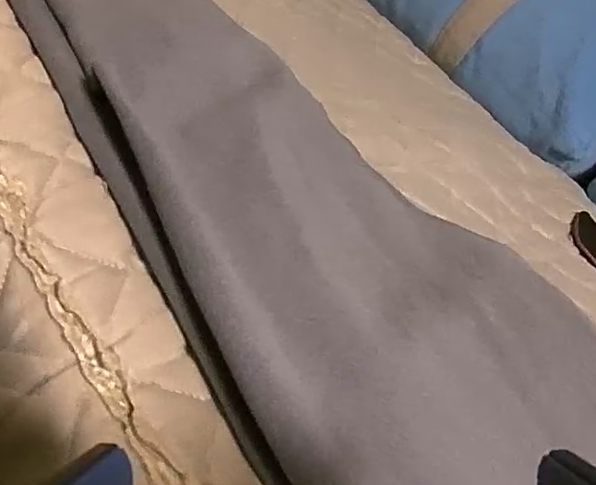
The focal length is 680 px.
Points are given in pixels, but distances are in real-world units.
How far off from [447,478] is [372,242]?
0.12 metres

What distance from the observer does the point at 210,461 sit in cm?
20.4

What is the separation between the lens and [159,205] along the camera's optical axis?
0.833ft

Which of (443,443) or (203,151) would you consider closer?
(443,443)

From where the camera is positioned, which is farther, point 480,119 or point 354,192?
point 480,119

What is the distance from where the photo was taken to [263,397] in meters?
0.21

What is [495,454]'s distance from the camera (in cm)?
23.2

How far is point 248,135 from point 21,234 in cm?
11.3

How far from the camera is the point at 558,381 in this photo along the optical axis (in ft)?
0.90

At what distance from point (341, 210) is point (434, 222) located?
0.06 metres

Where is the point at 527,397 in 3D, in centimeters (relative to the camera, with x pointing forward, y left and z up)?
(26.1, -9.3, -6.2)

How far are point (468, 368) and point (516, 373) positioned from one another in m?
0.03

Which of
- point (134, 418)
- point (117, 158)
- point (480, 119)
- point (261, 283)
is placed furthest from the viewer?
point (480, 119)

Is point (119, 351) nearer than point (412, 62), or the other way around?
point (119, 351)

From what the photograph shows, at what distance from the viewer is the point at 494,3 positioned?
681mm

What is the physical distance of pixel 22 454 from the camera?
0.20m

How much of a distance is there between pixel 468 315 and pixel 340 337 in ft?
0.23

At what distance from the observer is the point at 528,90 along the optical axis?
0.66m

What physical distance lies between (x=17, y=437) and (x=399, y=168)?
307mm

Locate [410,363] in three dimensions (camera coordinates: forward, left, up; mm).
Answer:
(250, -42, -45)

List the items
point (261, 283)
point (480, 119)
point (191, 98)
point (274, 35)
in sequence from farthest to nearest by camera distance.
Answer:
point (480, 119) → point (274, 35) → point (191, 98) → point (261, 283)

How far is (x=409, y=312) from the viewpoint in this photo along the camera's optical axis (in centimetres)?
27.2

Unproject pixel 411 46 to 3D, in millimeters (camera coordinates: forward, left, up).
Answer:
(726, -122, 217)
